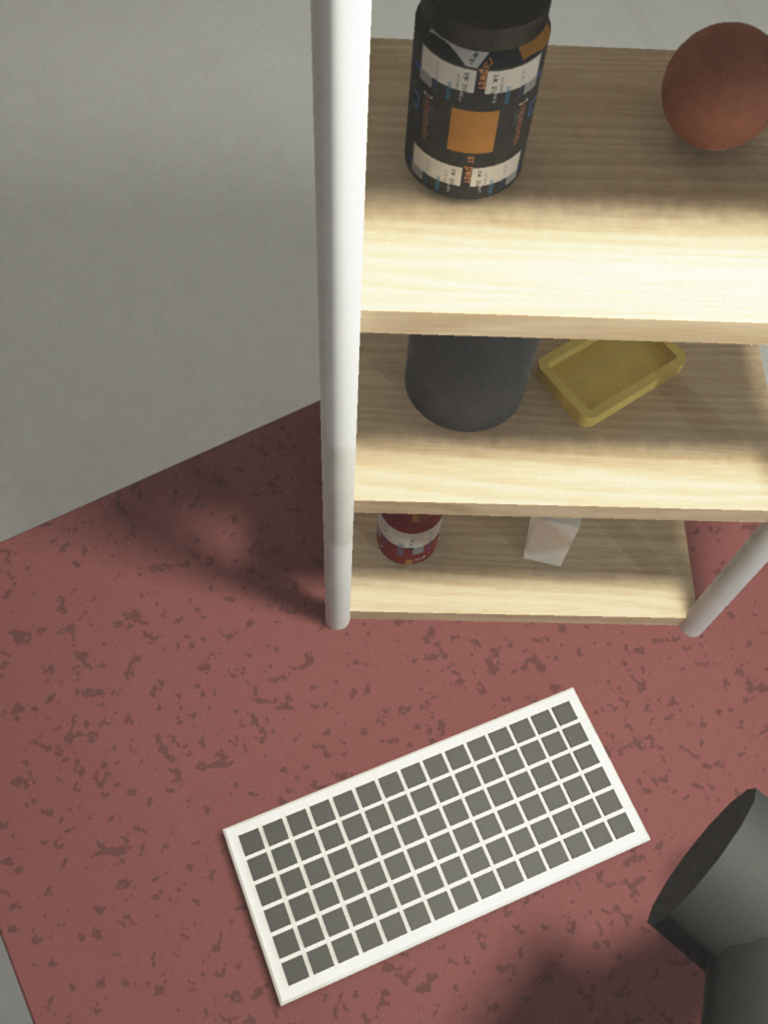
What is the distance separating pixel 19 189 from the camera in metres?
2.03

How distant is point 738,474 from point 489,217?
0.28 metres

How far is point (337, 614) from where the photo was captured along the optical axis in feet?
2.70

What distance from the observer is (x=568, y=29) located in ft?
7.64

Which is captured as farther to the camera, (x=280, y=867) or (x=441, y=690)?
(x=441, y=690)

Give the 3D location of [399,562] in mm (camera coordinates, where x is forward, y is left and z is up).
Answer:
(858, -13, -43)

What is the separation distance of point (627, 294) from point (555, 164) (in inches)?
3.64

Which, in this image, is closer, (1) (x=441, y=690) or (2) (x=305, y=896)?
(2) (x=305, y=896)

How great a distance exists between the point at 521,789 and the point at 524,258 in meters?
0.44

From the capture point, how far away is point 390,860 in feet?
2.48

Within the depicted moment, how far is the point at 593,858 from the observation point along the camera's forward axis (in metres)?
0.76

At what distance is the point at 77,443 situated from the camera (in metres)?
1.77

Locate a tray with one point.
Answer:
(606,374)

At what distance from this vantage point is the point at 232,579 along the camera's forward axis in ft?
2.86

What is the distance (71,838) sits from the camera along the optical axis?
0.77 meters

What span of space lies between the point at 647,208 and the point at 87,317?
1.55 m

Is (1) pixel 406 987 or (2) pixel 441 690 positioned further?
(2) pixel 441 690

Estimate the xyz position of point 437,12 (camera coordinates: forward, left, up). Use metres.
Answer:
(0.440, -0.023, 0.218)
